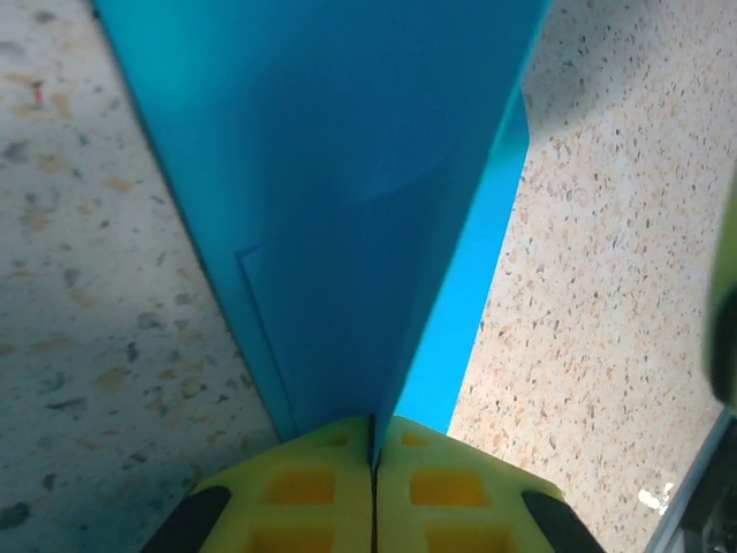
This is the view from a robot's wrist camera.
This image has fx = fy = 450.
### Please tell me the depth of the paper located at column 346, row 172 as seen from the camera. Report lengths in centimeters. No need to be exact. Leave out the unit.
9

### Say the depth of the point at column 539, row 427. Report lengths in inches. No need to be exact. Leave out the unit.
6

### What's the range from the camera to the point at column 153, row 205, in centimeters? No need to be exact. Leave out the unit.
7

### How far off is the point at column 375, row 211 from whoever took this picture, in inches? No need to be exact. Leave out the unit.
4

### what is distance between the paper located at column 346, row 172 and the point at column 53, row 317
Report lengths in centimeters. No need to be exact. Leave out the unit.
5

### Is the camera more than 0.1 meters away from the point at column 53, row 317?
nope

